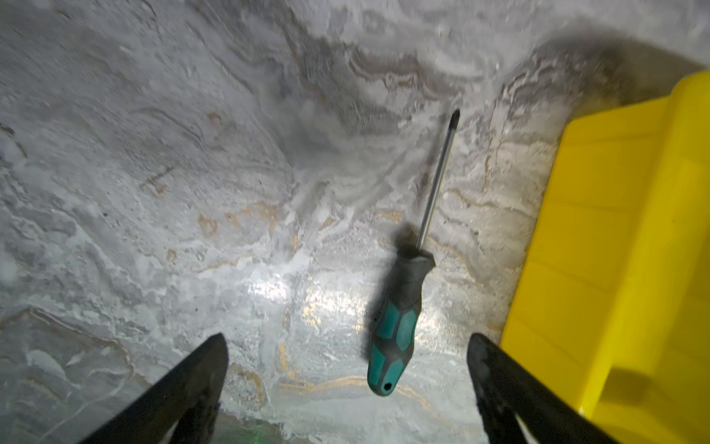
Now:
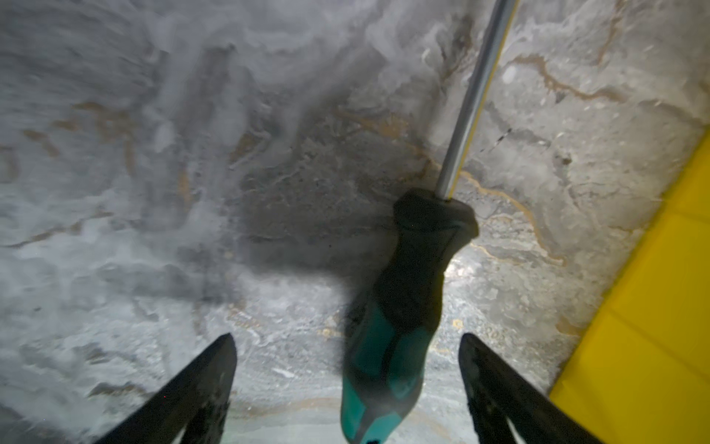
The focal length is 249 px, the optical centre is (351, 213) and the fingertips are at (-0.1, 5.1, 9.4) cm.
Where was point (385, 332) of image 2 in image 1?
[395, 314]
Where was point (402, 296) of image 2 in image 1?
[402, 296]
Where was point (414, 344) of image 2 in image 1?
[409, 320]
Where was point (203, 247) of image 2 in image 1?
[297, 274]
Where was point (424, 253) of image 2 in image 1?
[411, 274]
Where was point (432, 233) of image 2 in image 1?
[415, 264]
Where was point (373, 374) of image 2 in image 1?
[389, 338]
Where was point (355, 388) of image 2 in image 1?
[378, 347]
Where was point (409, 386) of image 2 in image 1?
[407, 344]
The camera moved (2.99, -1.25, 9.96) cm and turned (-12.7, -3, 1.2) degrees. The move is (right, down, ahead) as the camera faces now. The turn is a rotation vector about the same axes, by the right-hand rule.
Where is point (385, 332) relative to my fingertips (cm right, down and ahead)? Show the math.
Match in image 1: (395, 314)
Lens distortion: small
Without the rotation = (395, 314) rotated by (12.7, 3, -1.2) degrees = (407, 254)
Shift in y = 254 − 332 = -78 px
Pixels from centre = 254 − 213 = 41 px
Depth = (focal length × move down − pixels from centre × move ahead) / shift = (249 × (-1.25) − 41 × 9.96) / (-78) = (-311.25 − 408.36) / (-78) = -719.61 / (-78) = 9.2 cm
Right of the camera ≈ 1.3 cm
Down from the camera ≈ 4.1 cm
Offset = (right, down, depth) − fingertips = (1.3, 4.1, 9.2) − (-0.1, 5.1, 9.4) = (1.4, -1.0, -0.2) cm
Between the fingers? yes
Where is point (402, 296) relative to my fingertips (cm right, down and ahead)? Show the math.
Match in image 1: (402, 296)
Lens distortion: small, but non-square pixels can throw off triangulation
Depth ≈ 8.3 cm
Right of the camera ≈ 1.7 cm
Down from the camera ≈ 2.6 cm
Offset = (right, down, depth) − fingertips = (1.7, 2.6, 8.3) − (-0.1, 5.1, 9.4) = (1.8, -2.5, -1.1) cm
Between the fingers? no
